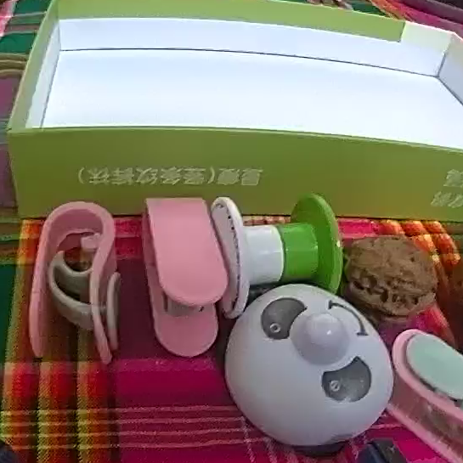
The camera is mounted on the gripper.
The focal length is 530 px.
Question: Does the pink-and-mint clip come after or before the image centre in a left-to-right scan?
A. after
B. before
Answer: A. after

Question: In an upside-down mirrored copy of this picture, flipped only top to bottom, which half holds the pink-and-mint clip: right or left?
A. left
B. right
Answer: B. right

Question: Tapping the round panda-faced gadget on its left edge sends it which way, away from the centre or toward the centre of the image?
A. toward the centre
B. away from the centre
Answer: B. away from the centre

